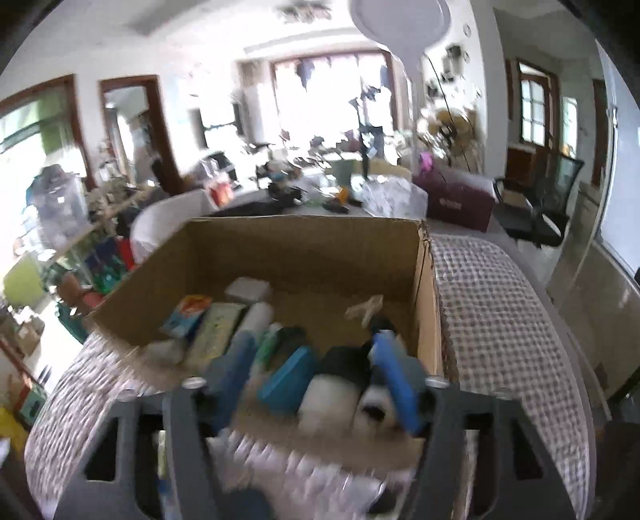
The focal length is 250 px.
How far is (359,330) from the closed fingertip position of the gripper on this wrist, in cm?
16.4

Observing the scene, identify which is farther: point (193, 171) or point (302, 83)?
point (302, 83)

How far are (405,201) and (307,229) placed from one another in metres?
0.30

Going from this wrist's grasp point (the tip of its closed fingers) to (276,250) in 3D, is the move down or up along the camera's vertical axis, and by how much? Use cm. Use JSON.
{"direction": "up", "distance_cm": 6.5}

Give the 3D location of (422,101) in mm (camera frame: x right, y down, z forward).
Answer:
(1828, -2841, 3100)

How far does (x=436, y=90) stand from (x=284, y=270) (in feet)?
12.72

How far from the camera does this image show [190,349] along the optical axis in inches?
10.34

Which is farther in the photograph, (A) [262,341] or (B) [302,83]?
(B) [302,83]

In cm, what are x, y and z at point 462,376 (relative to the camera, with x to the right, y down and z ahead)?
(16.8, 11.8, 22.3)

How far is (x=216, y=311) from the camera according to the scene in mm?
305

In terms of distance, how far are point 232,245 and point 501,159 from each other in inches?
103.21

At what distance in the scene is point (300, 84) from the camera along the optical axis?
141.34 inches

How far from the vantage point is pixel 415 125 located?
1.738 ft

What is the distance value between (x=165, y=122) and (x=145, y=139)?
41.0cm

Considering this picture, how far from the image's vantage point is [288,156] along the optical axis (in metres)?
3.00

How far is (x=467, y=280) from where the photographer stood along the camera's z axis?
340 millimetres

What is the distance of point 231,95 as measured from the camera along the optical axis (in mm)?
3308

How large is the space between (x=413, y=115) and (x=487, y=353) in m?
0.59

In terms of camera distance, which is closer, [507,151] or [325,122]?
[507,151]

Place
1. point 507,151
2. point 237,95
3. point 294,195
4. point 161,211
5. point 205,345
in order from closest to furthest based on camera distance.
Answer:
point 205,345, point 294,195, point 161,211, point 507,151, point 237,95

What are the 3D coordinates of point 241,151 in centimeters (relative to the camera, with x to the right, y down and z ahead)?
(-121.4, -202.5, 369.2)

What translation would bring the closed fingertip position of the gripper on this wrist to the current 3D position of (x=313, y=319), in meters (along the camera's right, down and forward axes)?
(0.000, 0.023, 0.175)

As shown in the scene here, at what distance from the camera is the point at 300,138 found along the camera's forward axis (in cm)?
400.3

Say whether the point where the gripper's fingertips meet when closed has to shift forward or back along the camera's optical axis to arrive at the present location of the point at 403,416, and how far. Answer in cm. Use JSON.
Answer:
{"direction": "back", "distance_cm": 6.2}

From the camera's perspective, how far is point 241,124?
3768mm

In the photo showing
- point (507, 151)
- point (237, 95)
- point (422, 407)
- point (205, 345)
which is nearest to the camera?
point (422, 407)

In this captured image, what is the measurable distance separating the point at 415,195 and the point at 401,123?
4.30 metres
